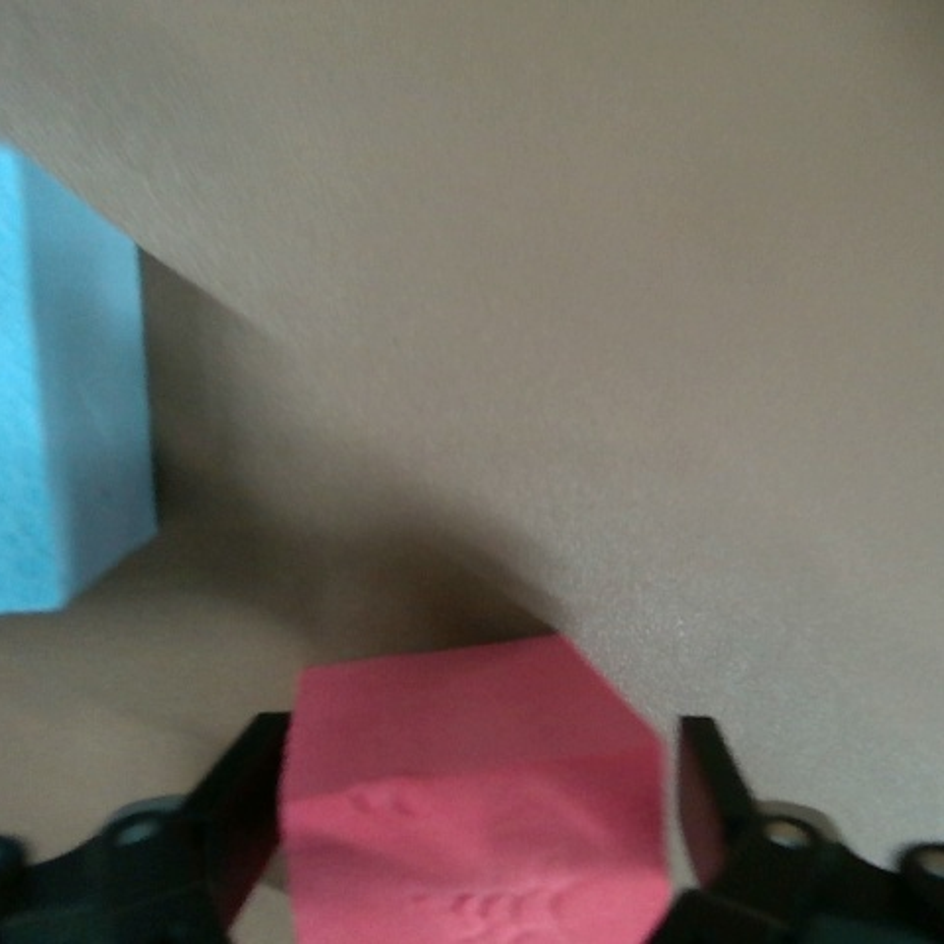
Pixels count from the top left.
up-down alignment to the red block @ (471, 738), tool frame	21 millimeters up
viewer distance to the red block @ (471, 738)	129 millimeters
